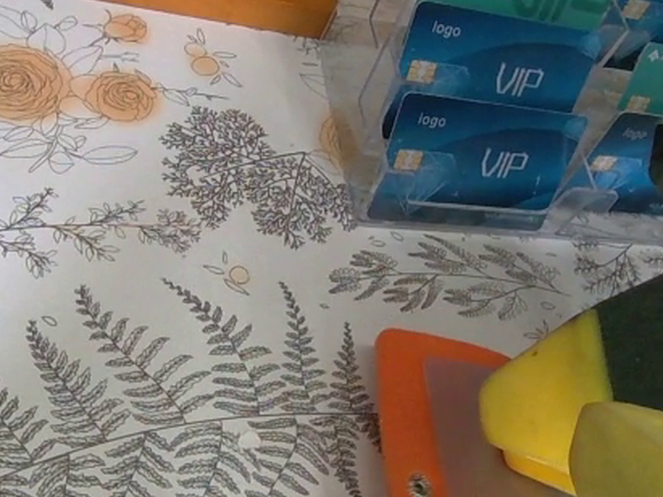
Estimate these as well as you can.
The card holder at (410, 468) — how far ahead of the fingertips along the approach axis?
6.7 cm
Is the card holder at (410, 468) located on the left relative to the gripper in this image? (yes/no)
no
